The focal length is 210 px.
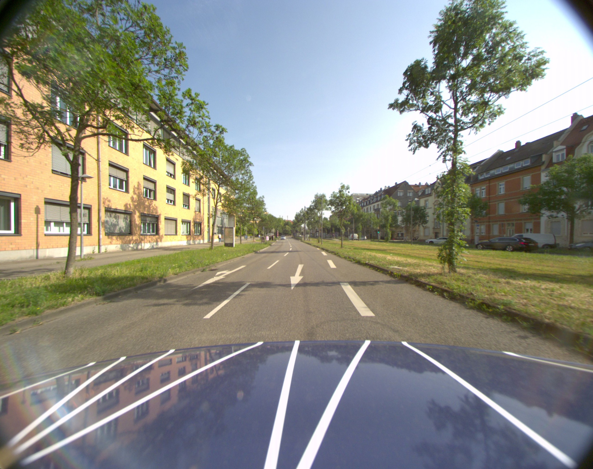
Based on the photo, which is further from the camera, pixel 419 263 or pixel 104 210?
pixel 104 210

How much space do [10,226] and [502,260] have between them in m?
27.0

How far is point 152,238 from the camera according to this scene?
20.6m

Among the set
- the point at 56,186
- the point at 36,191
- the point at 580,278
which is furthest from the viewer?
the point at 56,186

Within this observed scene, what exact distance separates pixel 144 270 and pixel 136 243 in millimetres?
13189

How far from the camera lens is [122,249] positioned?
16.8 m

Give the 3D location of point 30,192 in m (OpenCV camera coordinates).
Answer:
(-13.77, -2.29, 10.72)

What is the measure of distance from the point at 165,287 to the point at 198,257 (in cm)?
747

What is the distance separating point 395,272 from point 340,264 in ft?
12.0

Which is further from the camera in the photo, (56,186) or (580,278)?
(56,186)

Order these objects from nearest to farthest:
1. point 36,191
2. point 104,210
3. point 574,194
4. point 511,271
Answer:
1. point 511,271
2. point 36,191
3. point 104,210
4. point 574,194

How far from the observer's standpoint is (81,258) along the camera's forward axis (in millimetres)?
12589

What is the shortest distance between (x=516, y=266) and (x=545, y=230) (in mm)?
31580

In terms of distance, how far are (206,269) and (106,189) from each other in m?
12.4

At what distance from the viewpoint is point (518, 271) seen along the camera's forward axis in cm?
889

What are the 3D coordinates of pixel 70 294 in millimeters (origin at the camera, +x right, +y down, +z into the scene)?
(-5916, 1492, 5425)

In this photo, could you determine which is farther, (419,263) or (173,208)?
(173,208)

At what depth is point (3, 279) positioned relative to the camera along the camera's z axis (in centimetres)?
702

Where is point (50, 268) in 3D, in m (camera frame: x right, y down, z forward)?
(-10.90, 1.40, 9.17)

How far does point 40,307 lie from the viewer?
4.26 m

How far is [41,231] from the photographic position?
11.3 m

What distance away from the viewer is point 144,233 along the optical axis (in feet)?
66.8

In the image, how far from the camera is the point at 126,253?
16.1 meters
